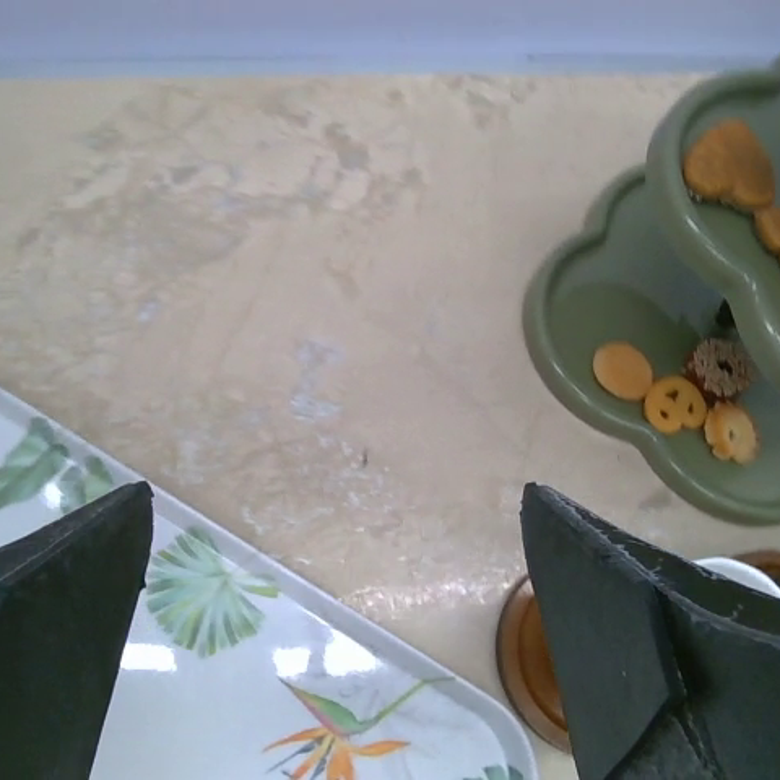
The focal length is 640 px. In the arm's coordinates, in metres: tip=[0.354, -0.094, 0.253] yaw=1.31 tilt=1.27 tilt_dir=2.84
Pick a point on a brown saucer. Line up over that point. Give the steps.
Brown saucer: pixel (524, 665)
Spot straight below the gripper: (306, 603)
Gap right in the image ~ 0.122 m
Gap up in the image ~ -0.033 m
Image right, in the arm's axes = (cos(yaw), sin(yaw)) = (cos(1.31), sin(1.31)) = (0.258, 0.966)
Image up, in the arm's axes = (-sin(yaw), cos(yaw)) = (-0.966, 0.258)
Move = gap right * image right + gap up * image up = 0.122 * (0.258, 0.966) + (-0.033) * (-0.966, 0.258) = (0.063, 0.109) m
New position = tip + move = (0.354, -0.094) + (0.063, 0.109) = (0.417, 0.015) m
Length of the move = sqrt(0.063**2 + 0.109**2) = 0.126 m
Lined up before the move (within 0.02 m)? 0.126 >= 0.02, so no
